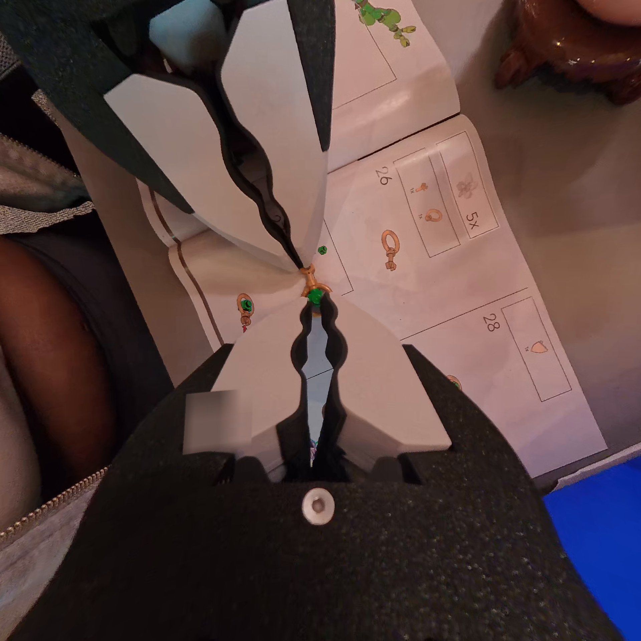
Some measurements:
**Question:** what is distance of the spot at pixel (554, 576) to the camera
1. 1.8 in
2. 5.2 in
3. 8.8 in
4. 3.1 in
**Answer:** 1

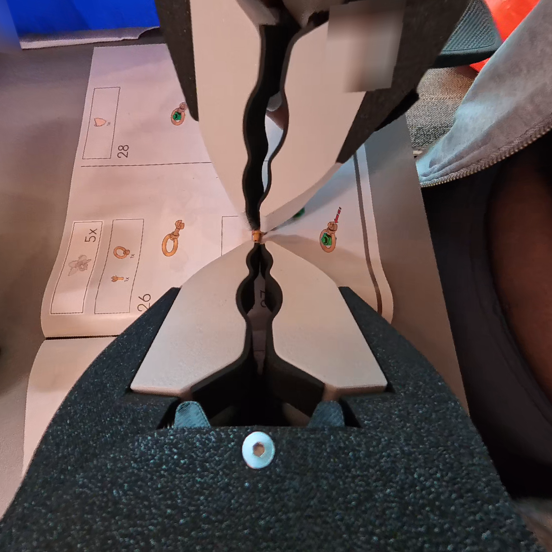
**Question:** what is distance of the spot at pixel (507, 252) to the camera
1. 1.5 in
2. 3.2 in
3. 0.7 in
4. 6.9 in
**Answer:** 4

